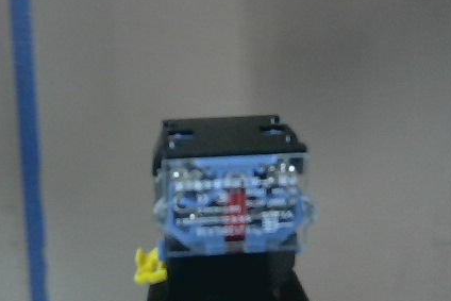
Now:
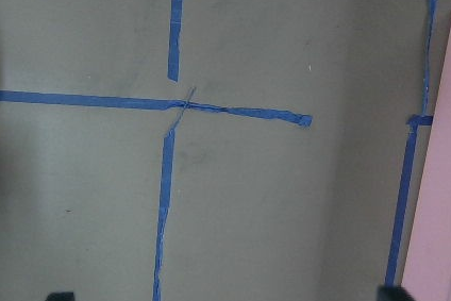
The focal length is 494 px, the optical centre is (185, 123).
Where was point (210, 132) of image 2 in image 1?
out of view
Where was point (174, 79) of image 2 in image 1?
out of view
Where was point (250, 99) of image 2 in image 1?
out of view
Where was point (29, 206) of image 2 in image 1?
out of view
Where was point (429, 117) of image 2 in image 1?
out of view
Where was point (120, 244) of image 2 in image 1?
out of view
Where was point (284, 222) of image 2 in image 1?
out of view
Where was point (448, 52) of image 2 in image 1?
out of view
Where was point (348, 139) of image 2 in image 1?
out of view
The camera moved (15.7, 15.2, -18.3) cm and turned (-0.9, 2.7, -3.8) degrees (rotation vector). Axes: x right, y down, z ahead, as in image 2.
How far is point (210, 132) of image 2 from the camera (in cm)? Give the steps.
In image 1: out of view, so can't triangulate
Estimated depth ~ 46.7 cm
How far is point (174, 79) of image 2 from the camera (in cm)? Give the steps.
In image 1: out of view, so can't triangulate
Estimated depth ~ 45.6 cm
